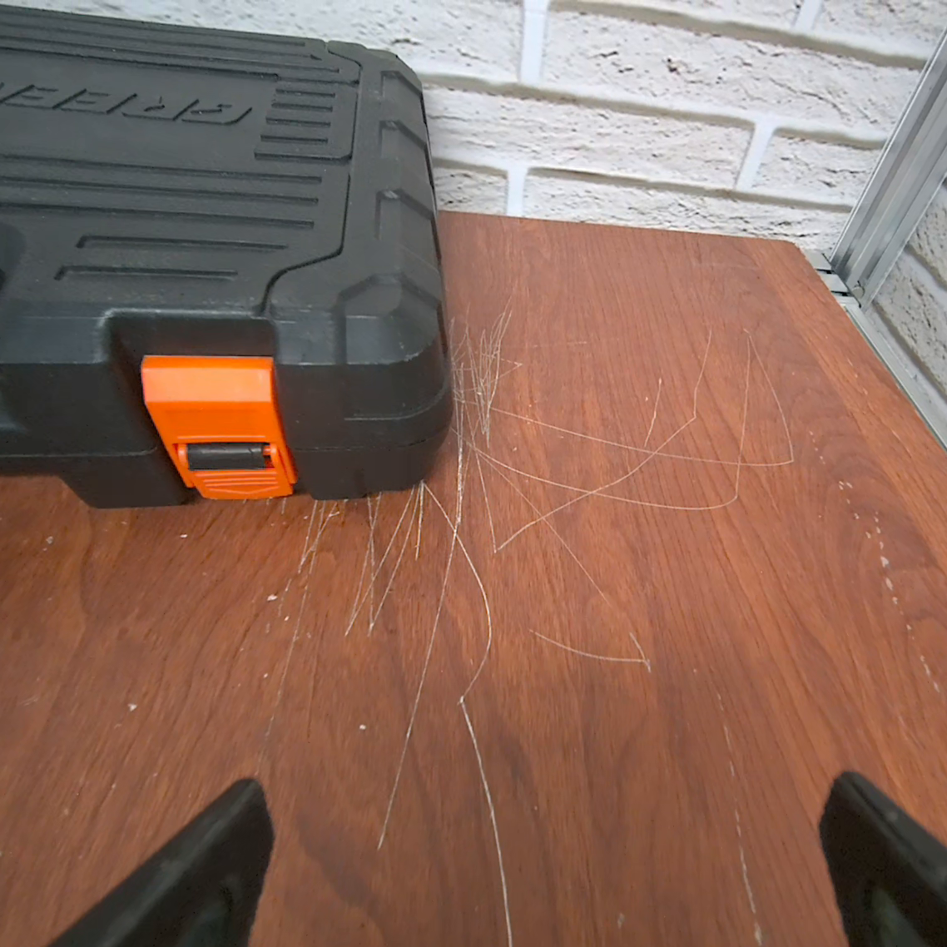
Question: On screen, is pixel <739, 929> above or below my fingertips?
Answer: Pixel <739, 929> appears below the fingertips in the photo.

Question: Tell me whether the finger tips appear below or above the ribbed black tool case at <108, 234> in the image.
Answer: In the image, the finger tips are below the ribbed black tool case at <108, 234>.

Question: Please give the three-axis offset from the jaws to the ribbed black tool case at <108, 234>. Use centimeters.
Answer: 13.5 cm left, 7.7 cm up and 12.0 cm forward to reach the ribbed black tool case at <108, 234>.

